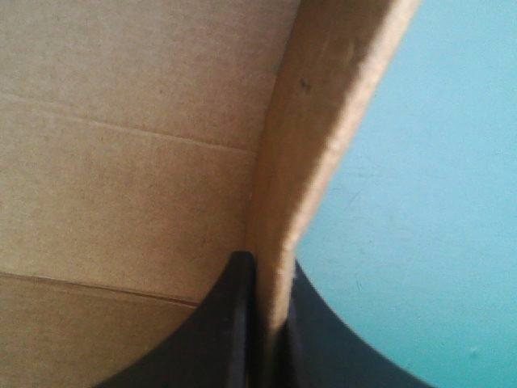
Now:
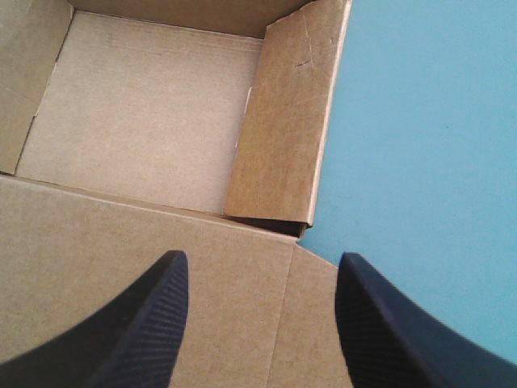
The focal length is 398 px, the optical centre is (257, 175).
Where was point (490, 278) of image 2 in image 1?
out of view
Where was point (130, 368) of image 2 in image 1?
on the gripper
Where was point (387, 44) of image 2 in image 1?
out of view
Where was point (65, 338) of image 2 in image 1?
on the gripper
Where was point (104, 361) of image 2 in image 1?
on the gripper
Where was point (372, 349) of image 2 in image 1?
on the gripper
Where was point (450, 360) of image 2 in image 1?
on the gripper
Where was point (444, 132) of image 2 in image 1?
out of view
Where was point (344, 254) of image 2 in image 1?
on the gripper
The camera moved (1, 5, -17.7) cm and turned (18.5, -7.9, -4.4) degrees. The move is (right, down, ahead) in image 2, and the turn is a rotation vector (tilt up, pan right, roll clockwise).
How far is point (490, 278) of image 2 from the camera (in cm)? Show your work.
In image 1: out of view, so can't triangulate
Estimated depth ~ 33.2 cm
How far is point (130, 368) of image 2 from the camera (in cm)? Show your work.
In image 1: it moves with the camera, so can't triangulate
Estimated depth ~ 7.3 cm
